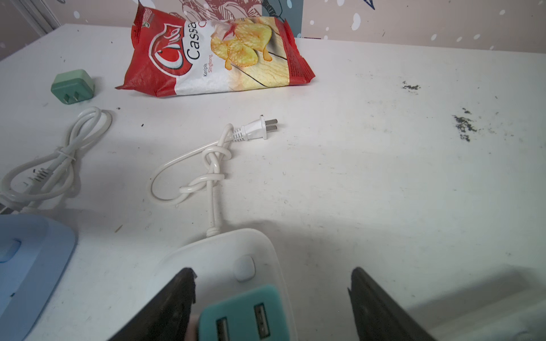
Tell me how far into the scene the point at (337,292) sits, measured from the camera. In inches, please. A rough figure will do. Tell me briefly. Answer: The depth of the point at (337,292) is 6 in.
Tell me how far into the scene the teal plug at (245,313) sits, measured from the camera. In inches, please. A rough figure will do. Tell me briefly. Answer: The depth of the teal plug at (245,313) is 4 in.
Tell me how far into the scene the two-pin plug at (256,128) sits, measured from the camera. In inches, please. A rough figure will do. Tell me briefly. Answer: The depth of the two-pin plug at (256,128) is 10 in.
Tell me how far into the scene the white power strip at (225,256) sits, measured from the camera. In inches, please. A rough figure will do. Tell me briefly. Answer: The depth of the white power strip at (225,256) is 6 in.
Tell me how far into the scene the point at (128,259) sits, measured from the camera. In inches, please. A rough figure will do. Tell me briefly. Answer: The depth of the point at (128,259) is 7 in.
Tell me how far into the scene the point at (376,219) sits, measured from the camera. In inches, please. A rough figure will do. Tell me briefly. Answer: The depth of the point at (376,219) is 8 in.
